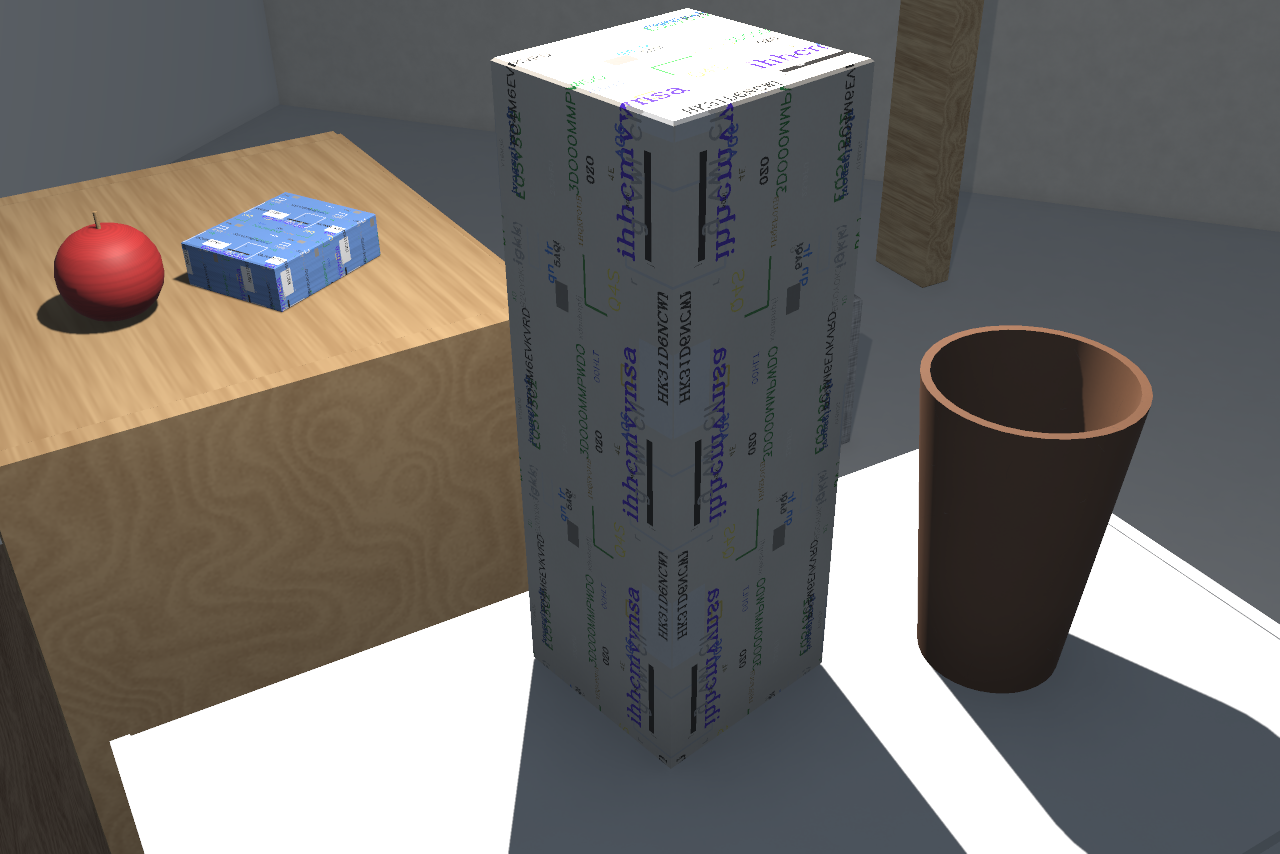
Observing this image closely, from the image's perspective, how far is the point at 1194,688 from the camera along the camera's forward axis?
0.431m

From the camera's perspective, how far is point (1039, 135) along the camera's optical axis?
4032 millimetres

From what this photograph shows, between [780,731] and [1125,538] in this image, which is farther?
[1125,538]

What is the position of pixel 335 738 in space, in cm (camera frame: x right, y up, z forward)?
(-9.8, -10.0, 41.6)

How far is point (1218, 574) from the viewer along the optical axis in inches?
100.40

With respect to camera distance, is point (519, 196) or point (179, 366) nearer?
point (519, 196)

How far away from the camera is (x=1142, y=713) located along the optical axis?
1.384 ft

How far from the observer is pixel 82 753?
733 mm

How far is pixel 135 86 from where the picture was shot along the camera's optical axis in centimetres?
427.2

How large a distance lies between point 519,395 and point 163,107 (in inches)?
175.64

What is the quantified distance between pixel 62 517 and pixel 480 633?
0.315m

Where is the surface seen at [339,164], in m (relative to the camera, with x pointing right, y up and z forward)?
(-0.225, 0.197, 0.971)

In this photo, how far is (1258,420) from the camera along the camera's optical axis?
3025 mm

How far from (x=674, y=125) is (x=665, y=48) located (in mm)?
57

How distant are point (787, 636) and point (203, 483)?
15.66 inches

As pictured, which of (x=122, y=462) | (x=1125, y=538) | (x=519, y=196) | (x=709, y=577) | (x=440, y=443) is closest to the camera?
(x=519, y=196)

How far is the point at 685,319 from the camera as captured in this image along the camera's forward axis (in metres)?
0.321
